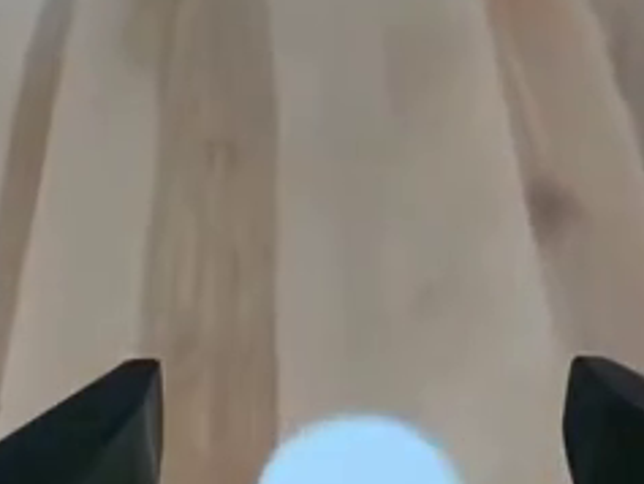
**Question:** What's the depth to the spot at x=509, y=292?
**Answer:** It's 29.2 centimeters away.

**Question:** Length of the straight line joining the spot at x=191, y=82 and the spot at x=14, y=335?
**Answer:** Looks like 12.6 centimeters.

**Question:** What's the z-distance of the spot at x=254, y=278 from the camera?
**Answer:** 30.0 centimeters or so.

